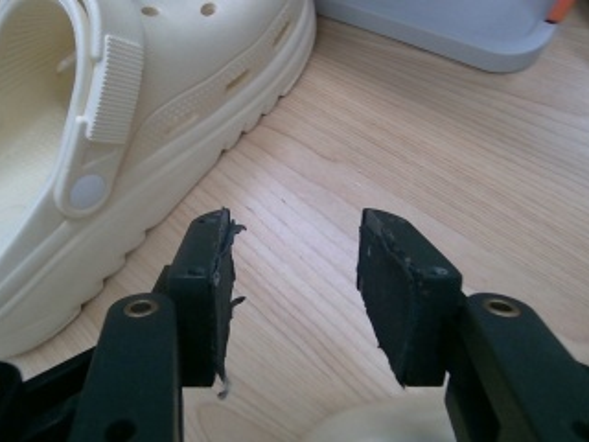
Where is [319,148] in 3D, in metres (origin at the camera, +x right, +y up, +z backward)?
(0.013, 0.038, -0.213)

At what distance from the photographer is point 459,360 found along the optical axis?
0.242ft

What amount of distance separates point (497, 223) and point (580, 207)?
0.118 feet

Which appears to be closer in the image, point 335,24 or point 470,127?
point 470,127

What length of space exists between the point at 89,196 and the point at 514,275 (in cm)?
17.8

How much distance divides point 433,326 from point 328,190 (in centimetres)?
13.1

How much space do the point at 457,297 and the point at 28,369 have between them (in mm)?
194

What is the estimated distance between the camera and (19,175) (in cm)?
18.5

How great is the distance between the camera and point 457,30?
0.724 feet

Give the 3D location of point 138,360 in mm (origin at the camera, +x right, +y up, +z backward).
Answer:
(-23, -20, -57)

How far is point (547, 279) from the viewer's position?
0.570 ft

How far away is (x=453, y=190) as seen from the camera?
0.640 feet

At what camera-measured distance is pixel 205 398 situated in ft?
0.544

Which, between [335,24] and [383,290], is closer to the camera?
[383,290]

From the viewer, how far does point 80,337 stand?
18.2cm

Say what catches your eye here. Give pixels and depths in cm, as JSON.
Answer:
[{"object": "clog", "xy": [13, 185], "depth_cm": 18.3}]

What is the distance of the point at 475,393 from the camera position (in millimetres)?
69

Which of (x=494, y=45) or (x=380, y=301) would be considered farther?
(x=494, y=45)
